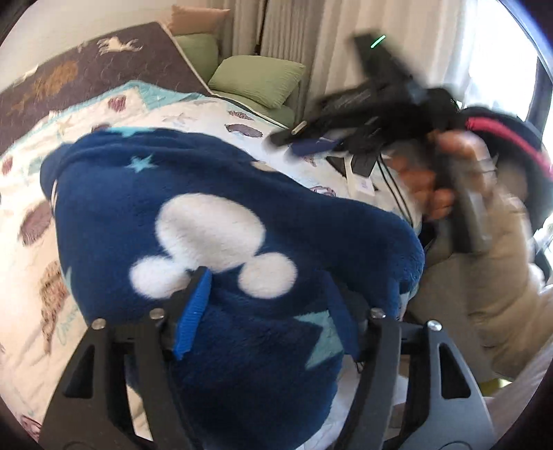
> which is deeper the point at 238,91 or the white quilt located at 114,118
point at 238,91
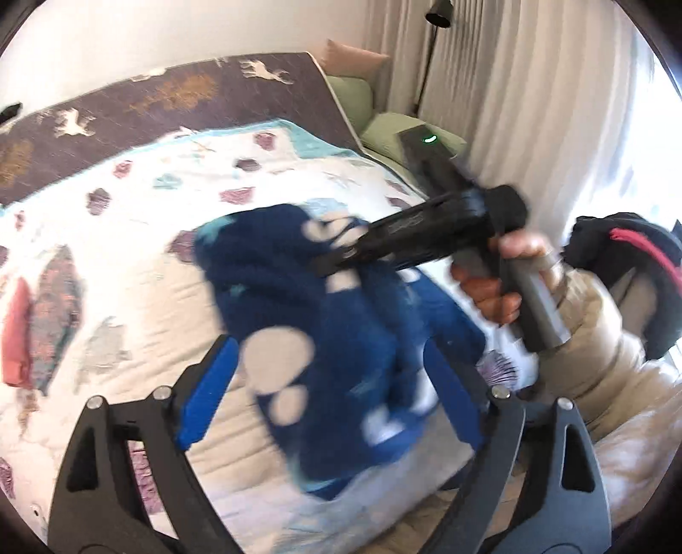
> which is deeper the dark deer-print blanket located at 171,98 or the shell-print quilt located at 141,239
dark deer-print blanket
